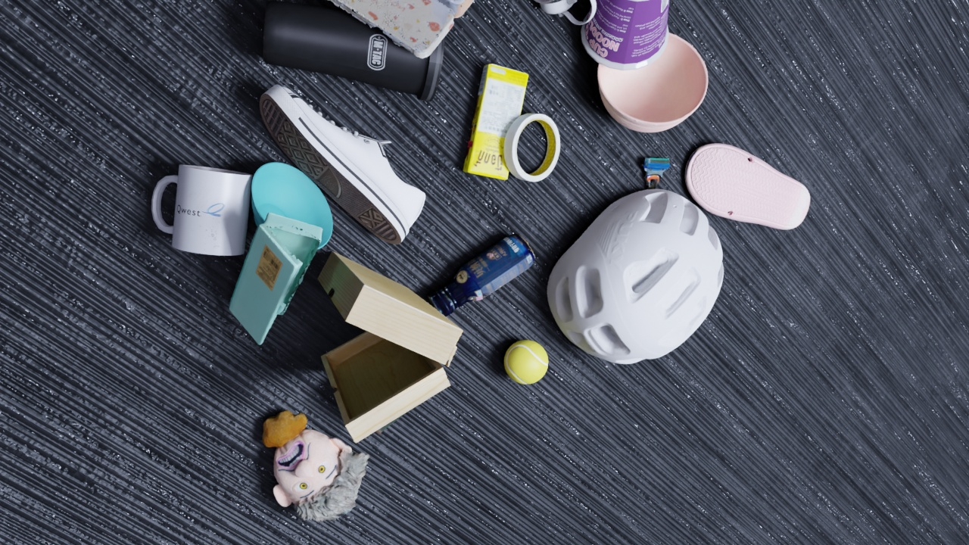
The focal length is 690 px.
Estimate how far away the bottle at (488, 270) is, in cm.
98.2
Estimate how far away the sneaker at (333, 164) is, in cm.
88.4
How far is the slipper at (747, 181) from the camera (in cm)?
110.1
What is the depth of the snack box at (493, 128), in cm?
96.2
